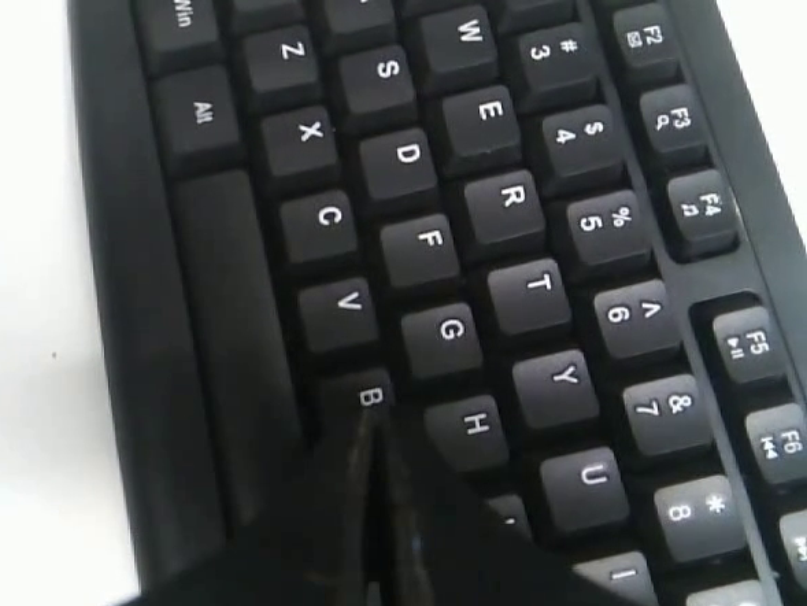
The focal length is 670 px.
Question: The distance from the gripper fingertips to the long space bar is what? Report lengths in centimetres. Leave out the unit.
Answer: 4.2

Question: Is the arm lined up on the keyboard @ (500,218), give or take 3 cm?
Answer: no

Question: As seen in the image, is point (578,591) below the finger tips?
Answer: yes

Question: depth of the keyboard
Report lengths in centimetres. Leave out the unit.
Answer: 13.8

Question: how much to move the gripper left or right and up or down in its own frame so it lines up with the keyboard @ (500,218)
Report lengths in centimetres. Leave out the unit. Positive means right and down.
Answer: (2.6, -4.1)

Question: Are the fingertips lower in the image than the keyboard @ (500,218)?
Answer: yes

